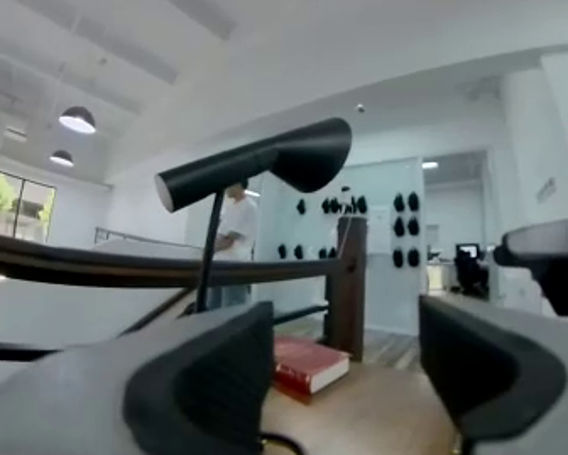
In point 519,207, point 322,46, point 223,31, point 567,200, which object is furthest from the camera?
point 223,31

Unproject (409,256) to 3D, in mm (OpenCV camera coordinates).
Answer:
(1711, 450, 3282)

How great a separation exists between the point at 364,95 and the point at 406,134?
201.6 centimetres

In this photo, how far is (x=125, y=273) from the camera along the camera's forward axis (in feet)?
2.099

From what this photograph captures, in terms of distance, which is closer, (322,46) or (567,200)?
(567,200)

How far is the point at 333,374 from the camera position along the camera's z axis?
682 mm

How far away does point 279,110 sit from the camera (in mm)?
2112

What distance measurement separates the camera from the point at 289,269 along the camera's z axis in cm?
109.3

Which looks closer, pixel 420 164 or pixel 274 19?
pixel 274 19

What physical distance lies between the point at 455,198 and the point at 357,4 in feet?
14.858

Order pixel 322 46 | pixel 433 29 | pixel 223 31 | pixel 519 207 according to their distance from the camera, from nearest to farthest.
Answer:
1. pixel 433 29
2. pixel 322 46
3. pixel 519 207
4. pixel 223 31

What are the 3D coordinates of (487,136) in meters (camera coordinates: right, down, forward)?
(2.673, -1.131, 2.540)

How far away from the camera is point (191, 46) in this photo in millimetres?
3264

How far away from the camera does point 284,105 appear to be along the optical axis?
6.786 feet

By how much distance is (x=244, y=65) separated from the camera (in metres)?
2.675

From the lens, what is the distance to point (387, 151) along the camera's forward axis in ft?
11.291

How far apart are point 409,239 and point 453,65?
2549 mm

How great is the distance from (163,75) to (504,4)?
4.776 m

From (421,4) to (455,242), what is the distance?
15.608ft

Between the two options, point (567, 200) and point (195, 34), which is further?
point (195, 34)

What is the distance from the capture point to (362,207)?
12.262 ft

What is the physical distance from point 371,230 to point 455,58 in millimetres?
2756

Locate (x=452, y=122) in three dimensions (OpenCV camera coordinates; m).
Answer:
(2.328, -1.417, 2.846)
